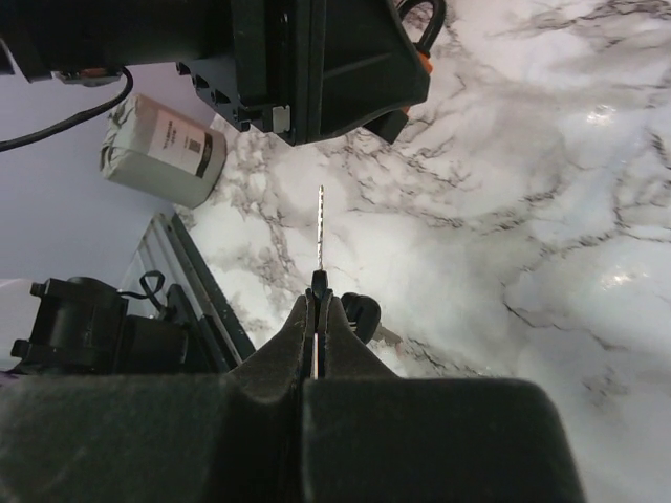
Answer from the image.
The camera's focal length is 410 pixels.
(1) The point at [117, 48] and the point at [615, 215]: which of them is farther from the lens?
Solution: The point at [615, 215]
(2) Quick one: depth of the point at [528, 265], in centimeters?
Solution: Approximately 20.3 centimeters
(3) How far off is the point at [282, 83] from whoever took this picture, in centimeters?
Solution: Approximately 13.3 centimeters
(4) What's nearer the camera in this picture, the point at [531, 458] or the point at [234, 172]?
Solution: The point at [531, 458]
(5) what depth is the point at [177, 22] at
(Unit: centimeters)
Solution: Approximately 12.1 centimeters
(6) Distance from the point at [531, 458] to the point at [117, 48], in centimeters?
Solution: Approximately 14.0 centimeters
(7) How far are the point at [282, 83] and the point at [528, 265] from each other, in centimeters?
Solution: Approximately 14.6 centimeters
